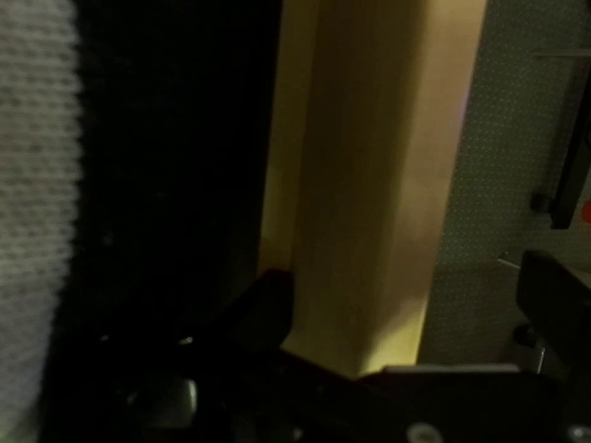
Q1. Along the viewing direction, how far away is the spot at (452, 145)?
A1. ~4.5 inches

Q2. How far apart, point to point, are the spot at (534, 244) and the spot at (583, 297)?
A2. ~50.8 inches

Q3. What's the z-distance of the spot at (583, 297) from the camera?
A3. ~4.9 inches

